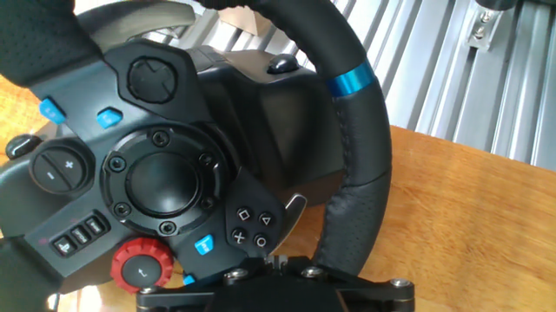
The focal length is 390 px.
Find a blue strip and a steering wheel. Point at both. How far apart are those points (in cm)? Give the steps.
Blue strip: at (349, 82), depth ≈ 20.0 cm
Steering wheel: at (360, 165), depth ≈ 22.3 cm
Gap across the image ≈ 4.4 cm
Depth gap = 22.3 - 20.0 = 2.3 cm
Distance = sqrt(gap across the image^2 + depth gap^2) = sqrt(4.4^2 + 2.3^2) = 5.0 cm
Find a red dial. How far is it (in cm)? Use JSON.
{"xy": [142, 265], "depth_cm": 22.7}
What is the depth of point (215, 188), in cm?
22.9
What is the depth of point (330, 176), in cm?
33.8
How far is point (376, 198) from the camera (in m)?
0.232
